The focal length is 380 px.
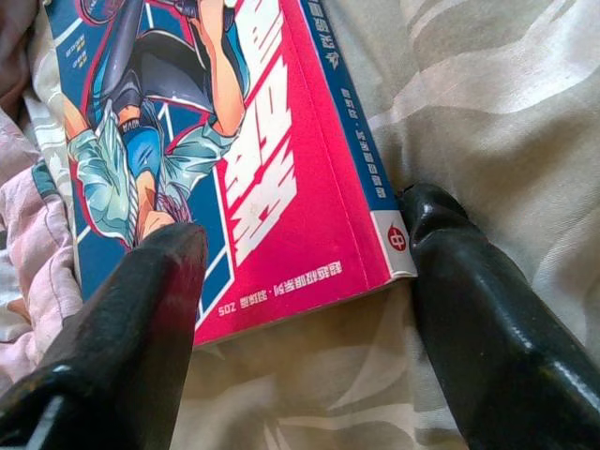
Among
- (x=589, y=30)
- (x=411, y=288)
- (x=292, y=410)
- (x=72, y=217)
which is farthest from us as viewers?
(x=72, y=217)

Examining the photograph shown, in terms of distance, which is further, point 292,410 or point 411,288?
point 292,410

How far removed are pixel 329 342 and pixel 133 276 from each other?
0.06m

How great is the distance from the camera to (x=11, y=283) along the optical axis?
0.21m

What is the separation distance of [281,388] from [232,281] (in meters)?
0.04

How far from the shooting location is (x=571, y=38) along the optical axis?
7.3 centimetres

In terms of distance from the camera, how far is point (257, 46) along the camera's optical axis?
0.12 metres

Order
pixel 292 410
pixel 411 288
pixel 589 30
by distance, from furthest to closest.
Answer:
pixel 292 410 > pixel 411 288 > pixel 589 30

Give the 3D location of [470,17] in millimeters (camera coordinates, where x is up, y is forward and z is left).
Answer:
(46, 84, -39)

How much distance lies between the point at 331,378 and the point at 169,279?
6.3cm

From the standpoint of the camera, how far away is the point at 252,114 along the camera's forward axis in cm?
12.1

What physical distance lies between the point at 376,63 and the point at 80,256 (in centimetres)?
16.5

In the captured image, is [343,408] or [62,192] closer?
[343,408]

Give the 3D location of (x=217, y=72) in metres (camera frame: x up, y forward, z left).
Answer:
(0.054, 0.135, 0.029)

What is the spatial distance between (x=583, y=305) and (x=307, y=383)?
74mm

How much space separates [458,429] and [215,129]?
11.4cm

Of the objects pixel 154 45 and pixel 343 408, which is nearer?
pixel 343 408

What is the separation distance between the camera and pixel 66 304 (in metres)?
0.18

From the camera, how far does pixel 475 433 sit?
0.07 m

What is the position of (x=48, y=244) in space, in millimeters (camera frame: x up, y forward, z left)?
(-13, 208, 139)

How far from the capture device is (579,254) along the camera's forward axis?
70 millimetres

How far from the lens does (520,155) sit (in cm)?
7.9

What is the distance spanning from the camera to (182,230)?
0.09 metres
